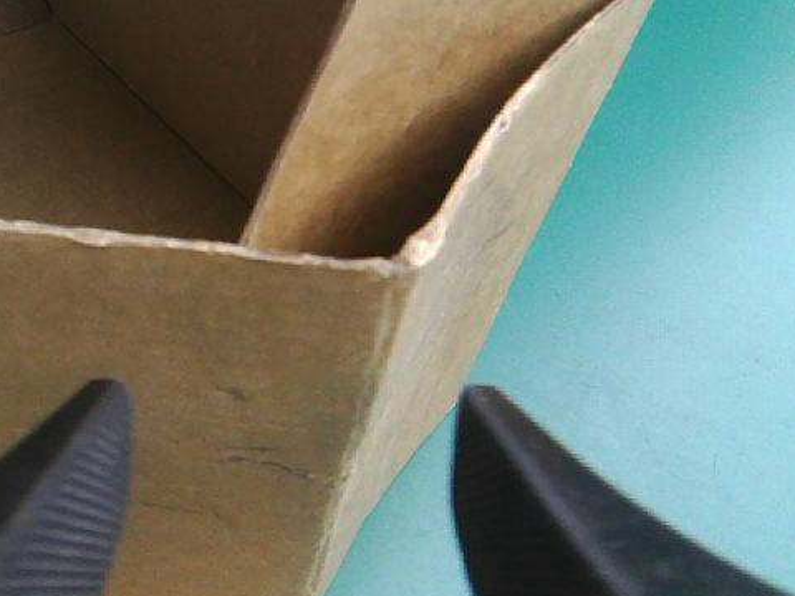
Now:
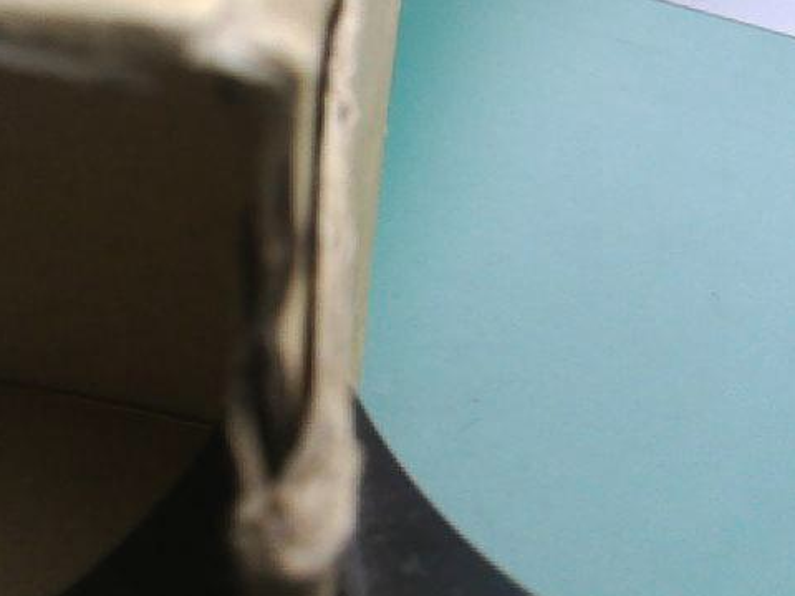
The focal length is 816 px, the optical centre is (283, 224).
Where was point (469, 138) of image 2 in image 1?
out of view
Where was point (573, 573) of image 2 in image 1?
[788, 511]
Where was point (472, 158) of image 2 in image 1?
[794, 166]
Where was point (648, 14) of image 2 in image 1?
out of view
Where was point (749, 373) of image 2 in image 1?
out of view
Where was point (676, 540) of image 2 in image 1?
out of view
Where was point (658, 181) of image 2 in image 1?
out of view
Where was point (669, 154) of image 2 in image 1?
out of view
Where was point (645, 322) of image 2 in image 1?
out of view
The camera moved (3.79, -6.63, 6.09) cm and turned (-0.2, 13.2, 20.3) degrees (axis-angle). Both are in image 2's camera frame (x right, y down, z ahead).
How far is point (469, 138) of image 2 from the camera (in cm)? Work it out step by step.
Match in image 1: out of view, so can't triangulate
Estimated depth ≈ 39.9 cm
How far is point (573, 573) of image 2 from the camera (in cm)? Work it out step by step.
Match in image 1: (788, 511)
Lens distortion: small
Corrected for the turn = (788, 511) rotated by (0.2, -13.2, -20.3) degrees = (617, 335)
Parallax in y = 335 - 573 = -238 px
Pixels from centre = 335 - 224 = 111 px
Depth = (focal length × move down - pixels from centre × move ahead) / parallax = (816 × (-6.63) - 111 × 6.09) / (-238) = (-5410.08 - 675.99) / (-238) = -6086.07 / (-238) = 25.6 cm
